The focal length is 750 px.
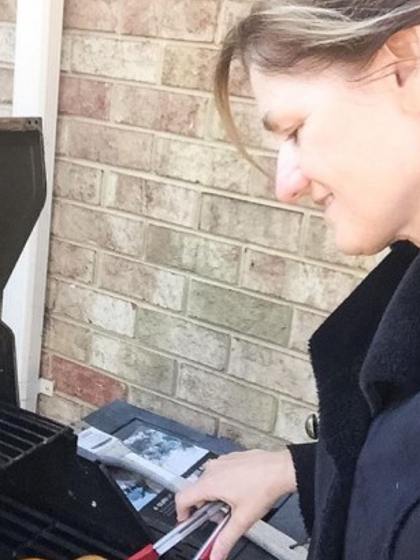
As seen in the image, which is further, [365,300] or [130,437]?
[130,437]

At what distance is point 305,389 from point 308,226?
336 mm

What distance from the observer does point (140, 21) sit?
151cm

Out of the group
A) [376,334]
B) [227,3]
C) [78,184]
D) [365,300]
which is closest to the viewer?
[376,334]

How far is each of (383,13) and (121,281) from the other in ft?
3.58

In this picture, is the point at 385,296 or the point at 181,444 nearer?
the point at 385,296

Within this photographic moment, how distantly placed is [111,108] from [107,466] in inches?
29.4

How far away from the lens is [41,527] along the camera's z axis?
3.79ft

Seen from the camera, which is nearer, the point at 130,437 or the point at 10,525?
the point at 10,525

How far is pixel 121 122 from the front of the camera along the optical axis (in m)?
1.59

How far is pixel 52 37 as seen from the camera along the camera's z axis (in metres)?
1.58

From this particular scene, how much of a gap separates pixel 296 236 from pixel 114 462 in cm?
54

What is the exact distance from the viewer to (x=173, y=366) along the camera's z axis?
168 cm

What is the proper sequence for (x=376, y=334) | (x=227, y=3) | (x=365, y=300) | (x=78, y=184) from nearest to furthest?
(x=376, y=334) < (x=365, y=300) < (x=227, y=3) < (x=78, y=184)

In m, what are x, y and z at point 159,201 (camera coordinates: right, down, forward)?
(-0.11, -0.17, 1.59)

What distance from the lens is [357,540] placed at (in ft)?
2.50

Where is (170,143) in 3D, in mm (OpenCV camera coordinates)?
(-83, -285, 1542)

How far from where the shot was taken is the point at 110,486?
1081 mm

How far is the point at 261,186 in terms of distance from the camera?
1.47 meters

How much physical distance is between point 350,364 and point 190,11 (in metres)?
0.84

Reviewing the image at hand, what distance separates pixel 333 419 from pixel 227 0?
0.89m

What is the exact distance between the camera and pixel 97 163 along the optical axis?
1644 millimetres

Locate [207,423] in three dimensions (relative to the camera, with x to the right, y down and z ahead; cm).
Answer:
(-1, 32, 167)
